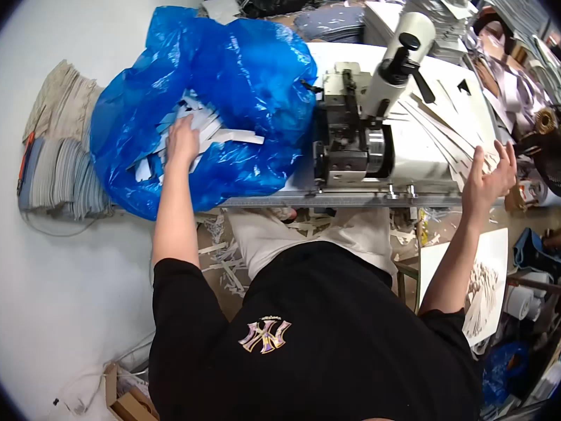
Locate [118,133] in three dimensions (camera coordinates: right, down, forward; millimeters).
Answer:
(-352, -165, 348)

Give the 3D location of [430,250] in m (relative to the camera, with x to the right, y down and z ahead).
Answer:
(0.545, 0.148, 0.637)

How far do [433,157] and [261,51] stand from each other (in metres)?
0.438

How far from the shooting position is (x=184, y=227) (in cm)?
37.0

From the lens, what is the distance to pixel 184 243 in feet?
1.175

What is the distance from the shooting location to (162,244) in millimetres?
342

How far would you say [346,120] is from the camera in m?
0.362

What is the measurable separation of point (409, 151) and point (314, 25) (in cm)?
123.9

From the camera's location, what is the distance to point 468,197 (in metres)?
0.250

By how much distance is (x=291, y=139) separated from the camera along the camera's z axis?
18.63 inches

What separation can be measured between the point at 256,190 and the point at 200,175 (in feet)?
0.487

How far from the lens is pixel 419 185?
0.442m

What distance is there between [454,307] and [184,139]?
2.176 feet

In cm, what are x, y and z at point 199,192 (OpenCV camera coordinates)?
(-20.8, -4.6, 52.7)

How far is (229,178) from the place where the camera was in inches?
19.92

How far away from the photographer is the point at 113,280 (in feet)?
1.842

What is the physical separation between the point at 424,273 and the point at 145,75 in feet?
3.351

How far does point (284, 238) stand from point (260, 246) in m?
0.092
